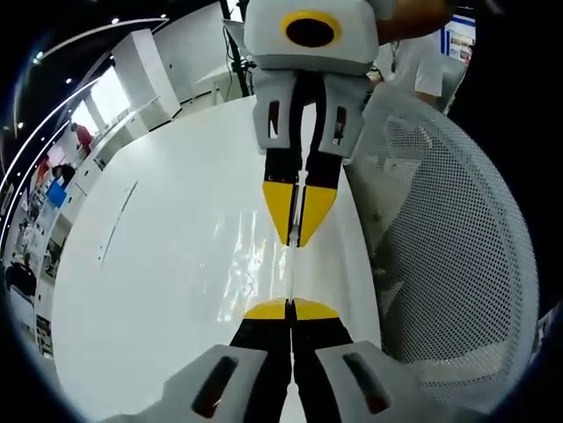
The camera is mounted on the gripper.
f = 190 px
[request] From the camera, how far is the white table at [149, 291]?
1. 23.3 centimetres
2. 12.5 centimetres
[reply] 1.
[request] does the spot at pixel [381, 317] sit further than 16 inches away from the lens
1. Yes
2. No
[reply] 2.
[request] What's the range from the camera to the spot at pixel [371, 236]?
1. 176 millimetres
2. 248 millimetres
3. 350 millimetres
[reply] 2.
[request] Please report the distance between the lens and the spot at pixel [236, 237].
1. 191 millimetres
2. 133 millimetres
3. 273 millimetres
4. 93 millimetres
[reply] 3.
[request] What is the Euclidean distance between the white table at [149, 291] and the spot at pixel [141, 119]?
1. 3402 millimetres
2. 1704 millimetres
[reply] 1.
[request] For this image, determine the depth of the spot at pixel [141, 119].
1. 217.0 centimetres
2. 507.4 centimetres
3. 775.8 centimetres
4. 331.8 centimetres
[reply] 1.
